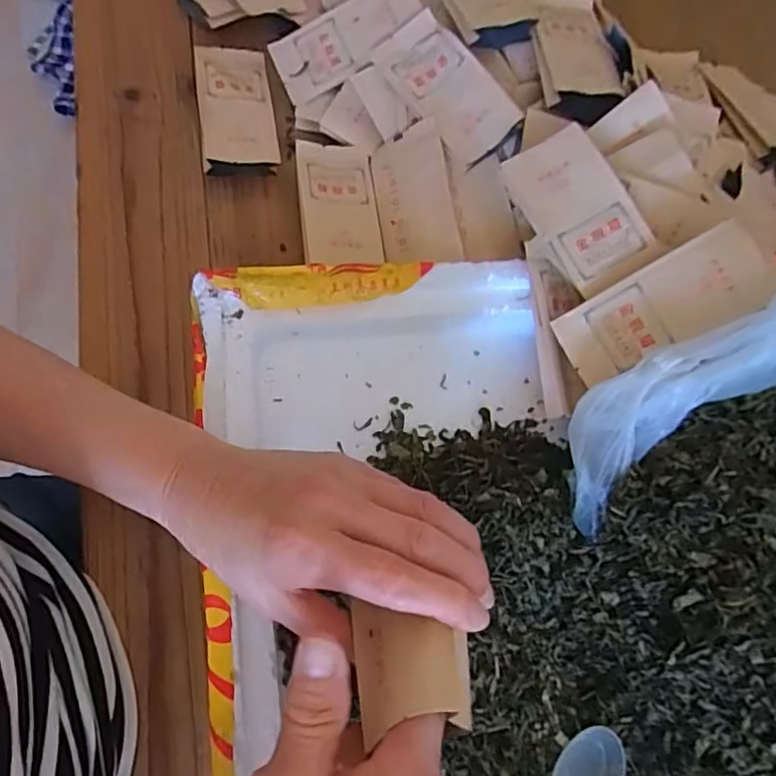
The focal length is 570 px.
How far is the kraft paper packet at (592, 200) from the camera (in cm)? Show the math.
Edge pixels: (536, 144), (623, 278)
Physical size ≈ 9.6 cm
Size in the image = √((623 - 536)² + (278 - 144)²) = 160 px
Distance from the camera = focal length · physical size / size in the image = 570 · 9.6 / 160 = 34.2 cm
